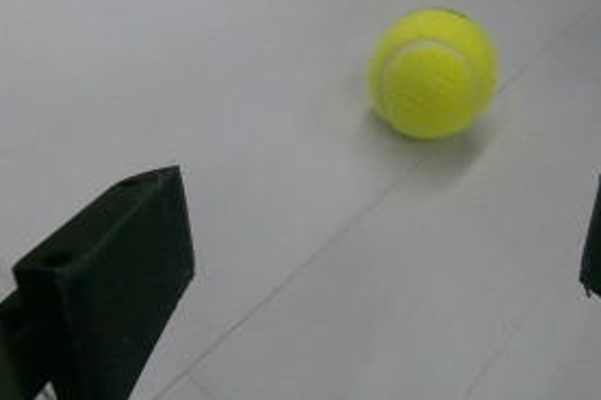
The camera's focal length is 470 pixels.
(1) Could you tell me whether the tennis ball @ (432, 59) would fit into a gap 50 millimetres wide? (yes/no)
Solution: no
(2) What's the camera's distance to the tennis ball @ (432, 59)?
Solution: From where the picture was taken, the tennis ball @ (432, 59) is about 22 centimetres away.
